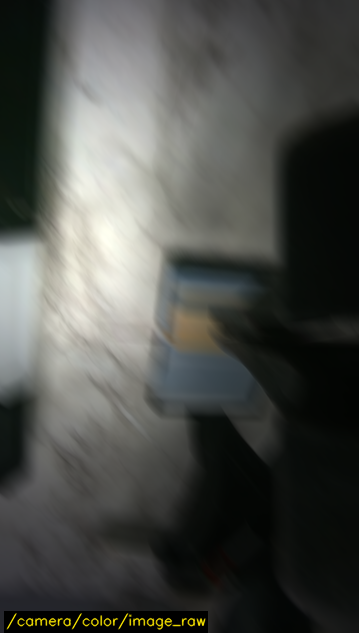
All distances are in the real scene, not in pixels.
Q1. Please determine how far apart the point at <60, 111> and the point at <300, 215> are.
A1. approximately 19.8 cm

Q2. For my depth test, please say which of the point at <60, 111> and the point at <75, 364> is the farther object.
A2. the point at <75, 364>

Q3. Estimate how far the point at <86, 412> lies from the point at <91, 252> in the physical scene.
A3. approximately 16.4 cm

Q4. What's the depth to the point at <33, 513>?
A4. approximately 40.0 cm

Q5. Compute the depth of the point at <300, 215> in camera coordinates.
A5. approximately 3.2 cm

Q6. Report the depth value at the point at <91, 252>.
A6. approximately 22.6 cm

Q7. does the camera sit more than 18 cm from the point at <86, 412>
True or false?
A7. true

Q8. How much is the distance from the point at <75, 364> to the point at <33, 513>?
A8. approximately 25.8 cm

